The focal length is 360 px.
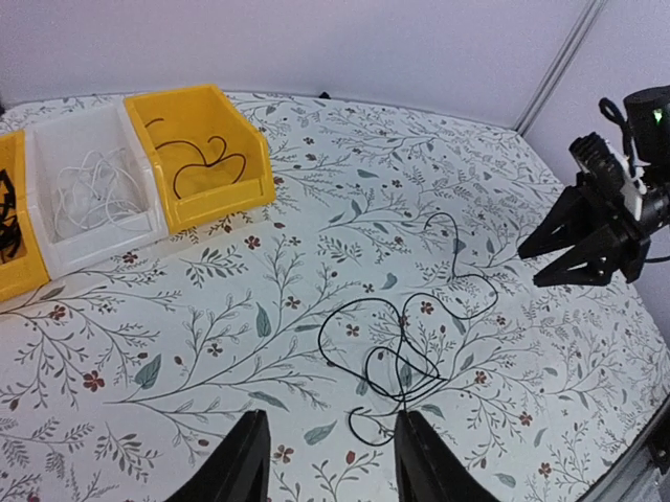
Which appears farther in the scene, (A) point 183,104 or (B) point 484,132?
(B) point 484,132

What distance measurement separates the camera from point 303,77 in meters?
0.598

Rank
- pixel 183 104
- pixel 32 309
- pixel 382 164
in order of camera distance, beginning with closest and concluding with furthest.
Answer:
1. pixel 32 309
2. pixel 183 104
3. pixel 382 164

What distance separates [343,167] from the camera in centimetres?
48.7

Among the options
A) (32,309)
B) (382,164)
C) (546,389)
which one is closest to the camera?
(32,309)

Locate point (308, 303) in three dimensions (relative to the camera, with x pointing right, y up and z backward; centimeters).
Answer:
(-2.2, -5.5, -33.7)

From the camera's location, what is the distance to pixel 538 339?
0.386 meters

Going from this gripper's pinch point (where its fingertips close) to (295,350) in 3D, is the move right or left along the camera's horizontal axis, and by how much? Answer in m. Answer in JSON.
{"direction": "left", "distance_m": 0.032}

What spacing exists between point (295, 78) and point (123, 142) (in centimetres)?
36.4

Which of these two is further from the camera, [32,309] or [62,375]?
[32,309]

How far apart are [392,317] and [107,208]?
32.2 cm

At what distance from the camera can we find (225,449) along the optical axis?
0.072m

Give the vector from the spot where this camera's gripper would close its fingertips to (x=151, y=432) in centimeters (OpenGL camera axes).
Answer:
(-13.8, -9.0, -13.0)

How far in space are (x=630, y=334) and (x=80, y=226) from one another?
0.803m

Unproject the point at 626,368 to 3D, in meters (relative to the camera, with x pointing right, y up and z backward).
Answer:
(0.454, -0.189, -0.398)

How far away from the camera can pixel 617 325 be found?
452 millimetres

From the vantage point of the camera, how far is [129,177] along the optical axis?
359 mm

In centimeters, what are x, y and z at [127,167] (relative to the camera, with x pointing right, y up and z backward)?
(-23.6, 9.1, -36.0)

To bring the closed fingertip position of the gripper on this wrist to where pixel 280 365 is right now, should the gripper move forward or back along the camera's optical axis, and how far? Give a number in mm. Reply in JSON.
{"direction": "forward", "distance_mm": 197}

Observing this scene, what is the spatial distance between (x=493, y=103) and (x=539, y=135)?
0.167 meters

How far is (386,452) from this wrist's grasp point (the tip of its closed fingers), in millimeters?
214

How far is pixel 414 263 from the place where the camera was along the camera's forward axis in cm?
40.9

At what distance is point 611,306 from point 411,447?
615 mm

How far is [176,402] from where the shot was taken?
24.5 cm

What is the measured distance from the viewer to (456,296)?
39.5 cm

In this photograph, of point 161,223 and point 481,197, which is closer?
point 161,223

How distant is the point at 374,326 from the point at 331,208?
15.7 cm
